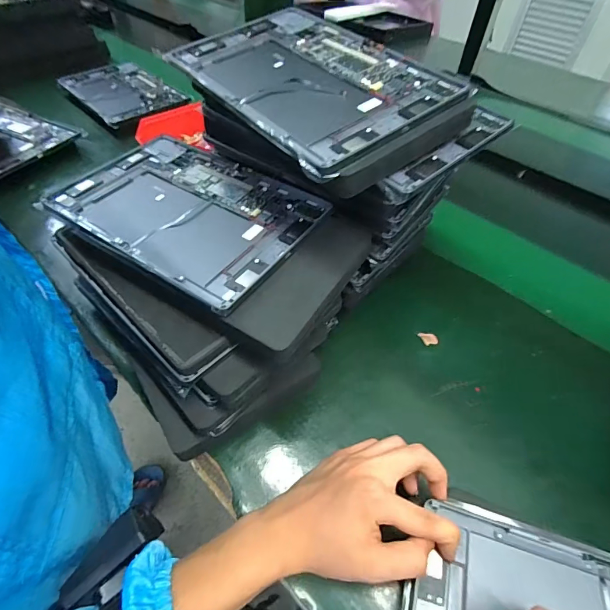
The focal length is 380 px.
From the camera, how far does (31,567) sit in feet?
0.833

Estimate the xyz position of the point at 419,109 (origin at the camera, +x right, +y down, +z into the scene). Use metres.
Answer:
(0.093, -0.158, 0.303)

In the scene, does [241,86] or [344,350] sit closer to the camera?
[241,86]

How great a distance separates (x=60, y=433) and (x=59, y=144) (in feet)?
1.725

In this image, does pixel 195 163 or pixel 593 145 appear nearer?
pixel 195 163

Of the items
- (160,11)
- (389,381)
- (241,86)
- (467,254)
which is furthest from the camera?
(160,11)

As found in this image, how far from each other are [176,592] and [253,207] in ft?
1.043

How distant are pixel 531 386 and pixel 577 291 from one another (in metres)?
0.177

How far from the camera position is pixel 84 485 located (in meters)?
0.320

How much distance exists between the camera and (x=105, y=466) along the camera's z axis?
37.6cm

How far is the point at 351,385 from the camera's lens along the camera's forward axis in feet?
1.275

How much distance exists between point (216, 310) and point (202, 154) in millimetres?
235

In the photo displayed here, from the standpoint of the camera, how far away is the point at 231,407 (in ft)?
1.053

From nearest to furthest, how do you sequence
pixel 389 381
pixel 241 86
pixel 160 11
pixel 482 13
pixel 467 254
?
pixel 241 86
pixel 389 381
pixel 467 254
pixel 482 13
pixel 160 11

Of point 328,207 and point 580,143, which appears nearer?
point 328,207

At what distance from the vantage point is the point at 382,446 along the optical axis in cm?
31.0

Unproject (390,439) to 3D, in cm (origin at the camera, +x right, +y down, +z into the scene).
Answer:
(7.1, 11.1, 31.5)

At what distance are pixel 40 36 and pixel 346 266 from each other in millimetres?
874

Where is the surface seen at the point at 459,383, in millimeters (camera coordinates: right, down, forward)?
(161, 82, 394)

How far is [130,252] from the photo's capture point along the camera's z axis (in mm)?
343

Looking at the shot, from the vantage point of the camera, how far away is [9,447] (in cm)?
24.0

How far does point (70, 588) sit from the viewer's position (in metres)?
0.284

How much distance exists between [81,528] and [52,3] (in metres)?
0.968
